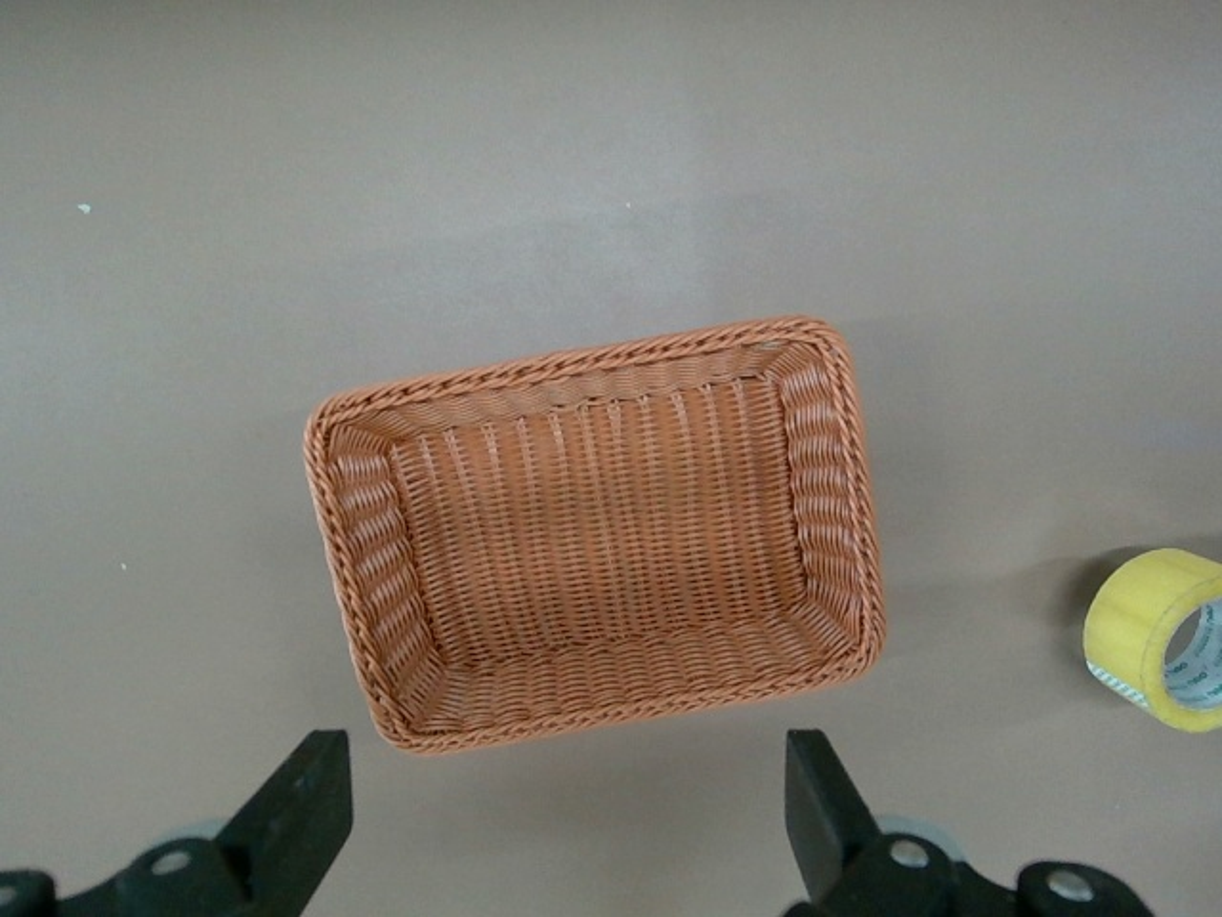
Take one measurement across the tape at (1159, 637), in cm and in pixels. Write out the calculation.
Actual size ≈ 10.6 cm
Opposite edges: (1152, 551), (1152, 715)
Size in pixels = 715 − 551 = 164 px
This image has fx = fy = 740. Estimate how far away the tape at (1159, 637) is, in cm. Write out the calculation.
Distance = focal length × actual size ÷ size in pixels = 740 × 10.6 ÷ 164 = 47.8 cm
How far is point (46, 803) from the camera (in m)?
0.525
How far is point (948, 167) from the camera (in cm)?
46.6
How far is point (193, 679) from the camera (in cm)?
51.1
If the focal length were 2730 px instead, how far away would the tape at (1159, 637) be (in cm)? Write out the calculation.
Distance = focal length × actual size ÷ size in pixels = 2730 × 10.6 ÷ 164 = 176.5 cm
